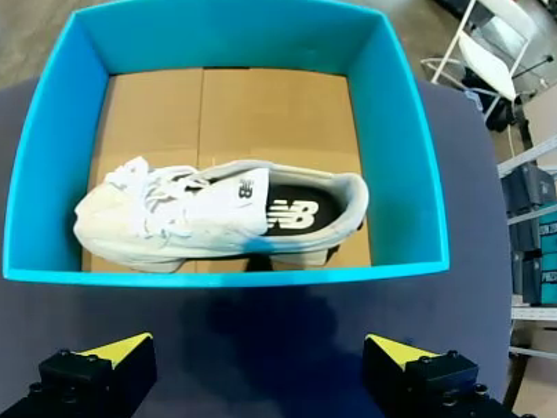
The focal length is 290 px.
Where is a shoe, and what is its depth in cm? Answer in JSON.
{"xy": [148, 220], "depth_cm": 23.4}
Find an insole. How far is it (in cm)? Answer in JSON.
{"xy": [298, 211], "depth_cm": 28.5}
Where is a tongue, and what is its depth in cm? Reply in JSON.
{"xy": [230, 202], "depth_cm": 21.7}
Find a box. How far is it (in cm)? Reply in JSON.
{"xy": [190, 29], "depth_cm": 27.9}
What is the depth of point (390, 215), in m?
0.296
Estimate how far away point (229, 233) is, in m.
0.215
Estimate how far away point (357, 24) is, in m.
0.270
